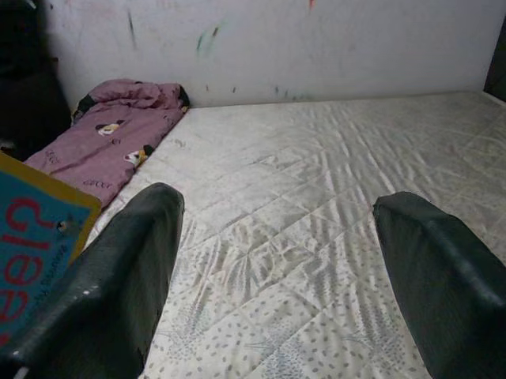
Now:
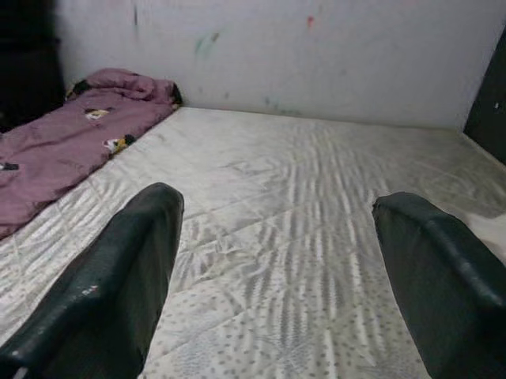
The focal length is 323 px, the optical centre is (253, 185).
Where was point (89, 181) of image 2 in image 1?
[120, 198]
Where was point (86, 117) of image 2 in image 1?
[99, 133]
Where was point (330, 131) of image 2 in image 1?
[348, 111]
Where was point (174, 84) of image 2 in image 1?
[180, 87]
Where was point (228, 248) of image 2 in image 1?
[283, 247]
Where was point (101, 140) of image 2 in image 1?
[122, 155]
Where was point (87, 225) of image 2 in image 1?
hidden
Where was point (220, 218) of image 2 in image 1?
[266, 217]
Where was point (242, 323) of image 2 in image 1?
[322, 324]
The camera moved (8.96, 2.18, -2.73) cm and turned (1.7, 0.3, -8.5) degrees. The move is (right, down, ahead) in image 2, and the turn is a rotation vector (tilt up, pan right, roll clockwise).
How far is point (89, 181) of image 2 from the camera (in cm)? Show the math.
Same point in image 1: (120, 198)
Lens distortion: small
With the camera's turn undone = (120, 198) rotated by (-1.7, -0.3, 8.5) degrees = (117, 188)
Disparity in x = 117 - 89 = 28 px
Pixels from centre = 117 - 253 = -136 px
Depth = (focal length * move right - pixels from centre * move ahead) / disparity = (323 * 8.96 - (-136) * (-2.73)) / 28 = (2894.08 - 371.28) / 28 = 2522.8 / 28 = 90.1 cm
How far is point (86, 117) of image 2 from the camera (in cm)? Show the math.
Same point in image 1: (99, 133)
Lens distortion: small
With the camera's turn undone = (99, 133) rotated by (-1.7, -0.3, 8.5) degrees = (106, 120)
Disparity in x = 106 - 86 = 20 px
Pixels from centre = 106 - 253 = -147 px
Depth = (focal length * move right - pixels from centre * move ahead) / disparity = (323 * 8.96 - (-147) * (-2.73)) / 20 = (2894.08 - 401.31) / 20 = 2492.77 / 20 = 124.6 cm
